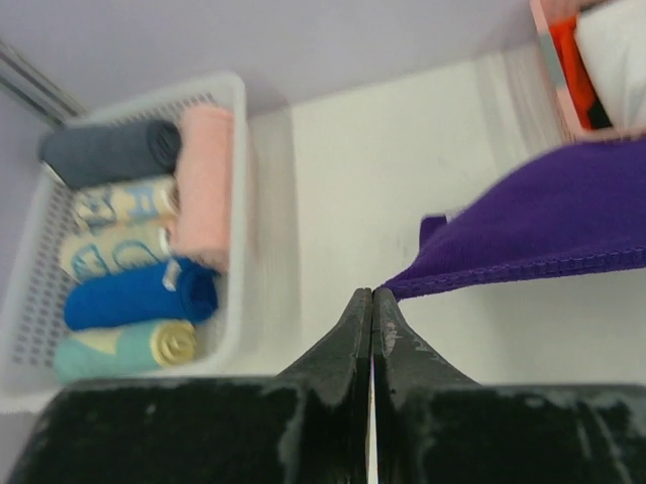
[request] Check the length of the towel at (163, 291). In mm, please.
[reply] about 152 mm
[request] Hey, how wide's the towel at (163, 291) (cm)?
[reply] about 5.4 cm
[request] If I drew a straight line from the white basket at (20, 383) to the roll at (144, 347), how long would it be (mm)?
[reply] about 128 mm
